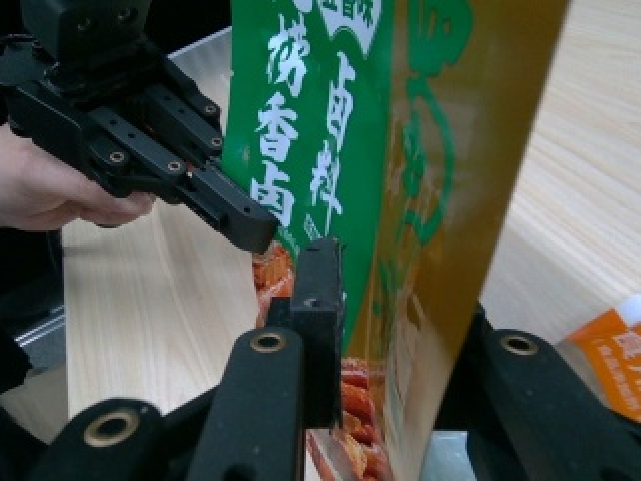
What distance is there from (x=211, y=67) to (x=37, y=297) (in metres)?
1.15

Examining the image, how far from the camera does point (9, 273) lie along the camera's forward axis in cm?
110.1

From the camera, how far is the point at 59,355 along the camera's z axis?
1.18 metres

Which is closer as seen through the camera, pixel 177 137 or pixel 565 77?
pixel 177 137

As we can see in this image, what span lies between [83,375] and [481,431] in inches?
11.16

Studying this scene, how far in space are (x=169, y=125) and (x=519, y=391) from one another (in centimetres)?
19.9

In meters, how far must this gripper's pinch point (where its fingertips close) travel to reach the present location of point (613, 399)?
0.14

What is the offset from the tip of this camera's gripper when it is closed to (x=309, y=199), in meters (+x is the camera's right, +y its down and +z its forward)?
(-0.014, -0.022, 0.050)

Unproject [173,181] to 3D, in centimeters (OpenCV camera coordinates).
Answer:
(-6.2, -2.5, 18.3)

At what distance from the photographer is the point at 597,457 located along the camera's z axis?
0.05 meters

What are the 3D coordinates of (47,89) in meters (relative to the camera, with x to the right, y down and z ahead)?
(-0.116, -0.064, 0.185)

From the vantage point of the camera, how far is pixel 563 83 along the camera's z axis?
35.9cm

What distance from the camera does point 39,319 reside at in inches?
50.13

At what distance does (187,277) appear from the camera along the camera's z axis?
31.9 cm

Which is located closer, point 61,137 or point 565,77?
point 61,137

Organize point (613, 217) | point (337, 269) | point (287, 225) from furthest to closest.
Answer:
point (613, 217) → point (287, 225) → point (337, 269)

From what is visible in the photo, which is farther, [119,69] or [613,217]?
[613,217]

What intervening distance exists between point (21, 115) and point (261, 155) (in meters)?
0.11

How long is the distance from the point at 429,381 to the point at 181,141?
182 millimetres

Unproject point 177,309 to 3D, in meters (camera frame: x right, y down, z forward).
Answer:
(-0.098, 0.048, 0.300)

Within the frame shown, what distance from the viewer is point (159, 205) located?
0.39 meters

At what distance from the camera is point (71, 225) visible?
40.6cm

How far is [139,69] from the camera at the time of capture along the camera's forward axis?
21.1 centimetres

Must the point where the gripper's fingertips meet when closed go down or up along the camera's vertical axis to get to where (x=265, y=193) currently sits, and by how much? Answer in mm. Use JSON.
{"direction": "up", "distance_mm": 26}

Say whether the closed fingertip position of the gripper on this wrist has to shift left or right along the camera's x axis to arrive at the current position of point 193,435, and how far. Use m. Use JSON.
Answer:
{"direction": "left", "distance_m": 0.028}

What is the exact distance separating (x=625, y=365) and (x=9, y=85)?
281 mm

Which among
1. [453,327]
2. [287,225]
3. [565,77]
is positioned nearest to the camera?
[453,327]
